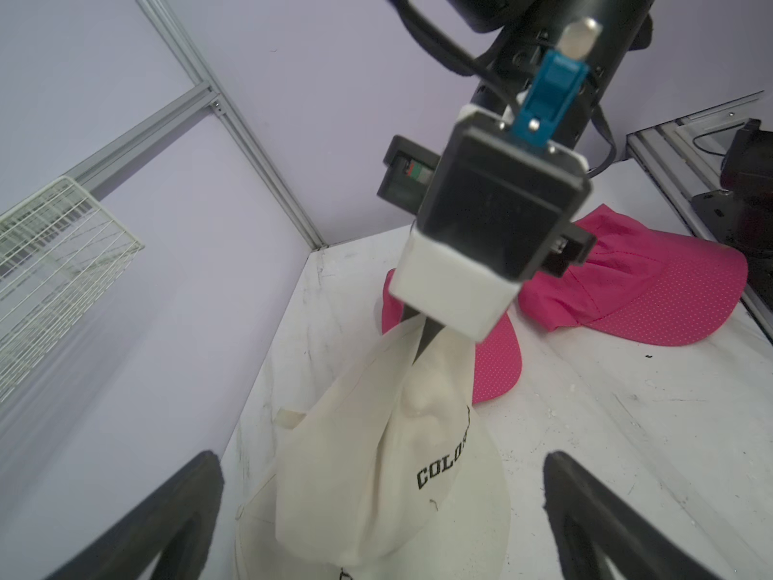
The camera is separated from the under-cap at (255,531) by 31.1 cm.
Before approaching the under-cap at (255,531), the arm must first move 12.5 cm to the left and 24.9 cm down.
